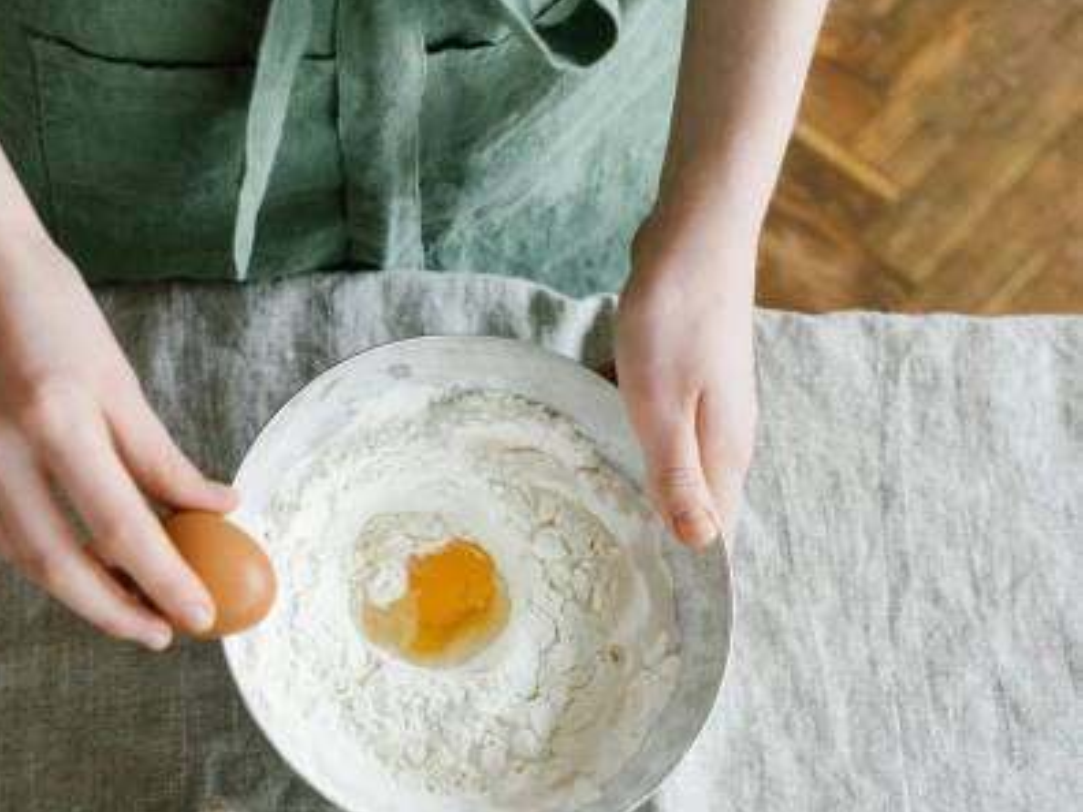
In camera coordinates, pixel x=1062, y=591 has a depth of 89 centimetres.
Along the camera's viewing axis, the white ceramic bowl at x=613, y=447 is 85 centimetres out.
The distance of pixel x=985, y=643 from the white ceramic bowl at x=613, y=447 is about 17 centimetres.
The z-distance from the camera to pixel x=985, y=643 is 89 centimetres.
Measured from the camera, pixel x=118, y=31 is 82 centimetres away.
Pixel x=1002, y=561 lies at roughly 89 centimetres from the camera.
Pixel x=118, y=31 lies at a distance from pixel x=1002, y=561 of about 39 centimetres.
